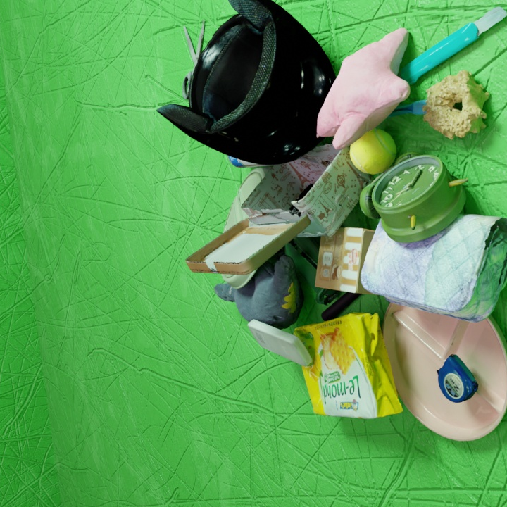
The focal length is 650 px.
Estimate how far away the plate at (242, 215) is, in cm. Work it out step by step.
Edge pixels: (252, 169), (238, 288)
True span parallel to the image plane ~ 21.6 cm
Span in pixels = sqrt((252 - 238)**2 + (288 - 169)**2) = 120 px
Distance from the camera = focal length * true span / span in pixels = 650 * 21.6 / 120 = 117.0 cm
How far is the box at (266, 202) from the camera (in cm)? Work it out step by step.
Edge pixels: (186, 261), (366, 175)
True span parallel to the image plane ~ 29.9 cm
Span in pixels = sqrt((366 - 186)**2 + (261 - 175)**2) = 199 px
Distance from the camera = focal length * true span / span in pixels = 650 * 29.9 / 199 = 97.7 cm
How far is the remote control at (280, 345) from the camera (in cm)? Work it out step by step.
Edge pixels: (248, 327), (311, 356)
True span parallel to the image plane ~ 11.9 cm
Span in pixels = sqrt((311 - 248)**2 + (356 - 327)**2) = 69 px
Distance from the camera = focal length * true span / span in pixels = 650 * 11.9 / 69 = 112.1 cm
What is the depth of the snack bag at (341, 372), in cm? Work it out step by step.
Edge pixels: (344, 315), (371, 418)
True span parallel to the image plane ~ 17.1 cm
Span in pixels = sqrt((371 - 344)**2 + (418 - 315)**2) = 106 px
Distance from the camera = focal length * true span / span in pixels = 650 * 17.1 / 106 = 104.9 cm
